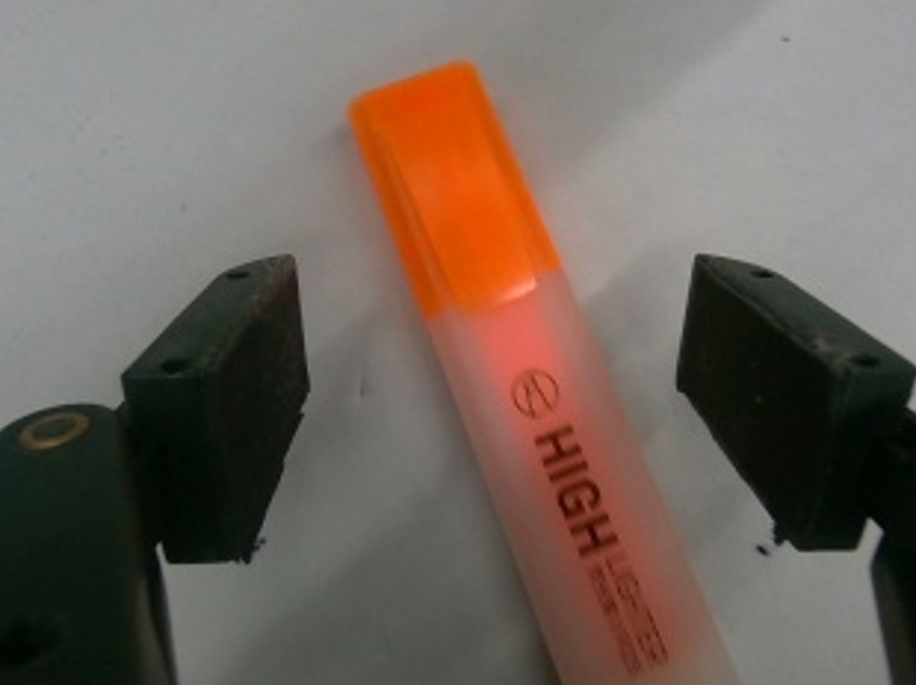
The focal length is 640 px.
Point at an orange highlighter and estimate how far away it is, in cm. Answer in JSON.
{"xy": [624, 615], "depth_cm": 9.1}
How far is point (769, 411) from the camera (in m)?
0.081
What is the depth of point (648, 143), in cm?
11.6
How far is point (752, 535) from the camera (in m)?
0.107
